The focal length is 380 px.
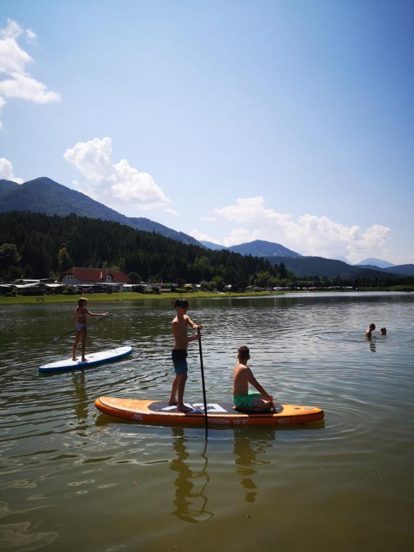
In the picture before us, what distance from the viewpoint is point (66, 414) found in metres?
11.1

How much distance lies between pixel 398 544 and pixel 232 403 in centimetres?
587

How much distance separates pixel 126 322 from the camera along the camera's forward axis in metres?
41.1

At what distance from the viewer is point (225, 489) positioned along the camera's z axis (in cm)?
678

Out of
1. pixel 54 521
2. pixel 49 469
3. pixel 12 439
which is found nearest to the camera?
pixel 54 521

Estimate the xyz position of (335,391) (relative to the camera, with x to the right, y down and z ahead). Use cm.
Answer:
(449, 403, 1320)

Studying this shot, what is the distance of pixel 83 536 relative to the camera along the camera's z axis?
552 cm

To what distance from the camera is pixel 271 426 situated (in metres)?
9.73

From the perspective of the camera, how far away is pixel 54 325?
36.4 m

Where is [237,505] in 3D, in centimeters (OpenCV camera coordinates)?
(50, 383, 630)

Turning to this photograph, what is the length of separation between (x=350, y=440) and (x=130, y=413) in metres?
5.61

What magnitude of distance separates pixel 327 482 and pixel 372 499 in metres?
0.84

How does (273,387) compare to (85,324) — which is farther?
(85,324)

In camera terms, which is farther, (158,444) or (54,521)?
(158,444)

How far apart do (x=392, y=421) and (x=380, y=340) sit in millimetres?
16194

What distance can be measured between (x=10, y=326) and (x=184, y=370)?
31975mm

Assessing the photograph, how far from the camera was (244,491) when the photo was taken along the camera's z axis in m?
6.72

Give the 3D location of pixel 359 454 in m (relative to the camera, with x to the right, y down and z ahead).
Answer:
(3.30, 3.87, 8.15)

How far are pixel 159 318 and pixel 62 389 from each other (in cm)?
3110

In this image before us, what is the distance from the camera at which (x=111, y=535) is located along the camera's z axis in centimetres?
554

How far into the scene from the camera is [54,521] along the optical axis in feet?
19.4

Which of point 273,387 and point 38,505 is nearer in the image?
point 38,505

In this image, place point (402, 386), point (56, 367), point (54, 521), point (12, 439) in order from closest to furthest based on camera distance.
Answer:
1. point (54, 521)
2. point (12, 439)
3. point (402, 386)
4. point (56, 367)
